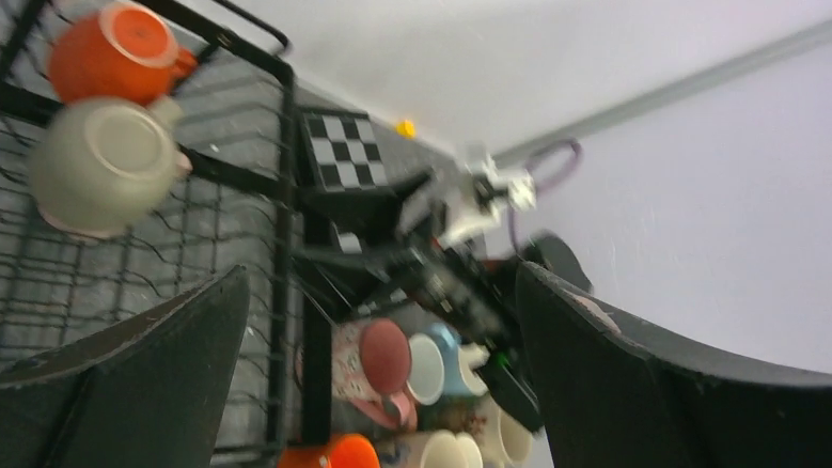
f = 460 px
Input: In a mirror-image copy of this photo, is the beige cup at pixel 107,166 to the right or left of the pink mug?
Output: Right
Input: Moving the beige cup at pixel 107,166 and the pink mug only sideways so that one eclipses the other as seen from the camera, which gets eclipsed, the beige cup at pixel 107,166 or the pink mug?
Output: The pink mug
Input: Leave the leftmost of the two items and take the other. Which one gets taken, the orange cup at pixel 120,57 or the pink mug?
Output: The pink mug
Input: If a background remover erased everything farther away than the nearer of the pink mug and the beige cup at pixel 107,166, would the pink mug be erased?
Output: Yes
